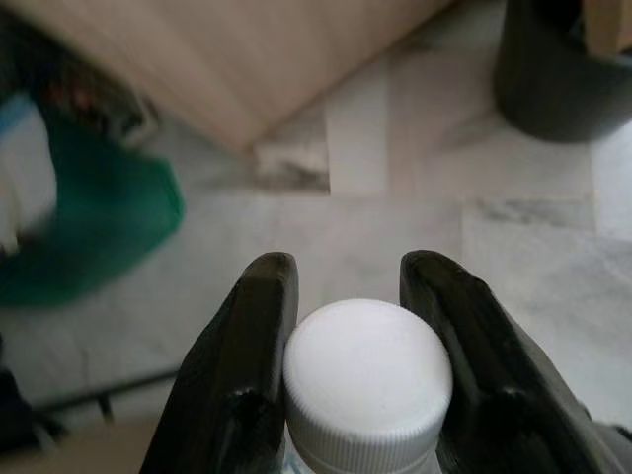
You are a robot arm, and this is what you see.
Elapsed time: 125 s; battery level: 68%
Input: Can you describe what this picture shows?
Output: A gripper with two black fingers is around a white ridged cap above a pale tiled floor, with a green object and a dark round container blurred in the background.
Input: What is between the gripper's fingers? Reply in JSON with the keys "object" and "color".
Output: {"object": "ridged screw cap", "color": "white"}
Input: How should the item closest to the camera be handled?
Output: Grip it gently but firmly by its ridged sides and keep it upright so that nothing spills.
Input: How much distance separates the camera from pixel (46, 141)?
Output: 0.636 m
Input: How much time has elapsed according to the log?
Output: The elapsed time is 125 s.
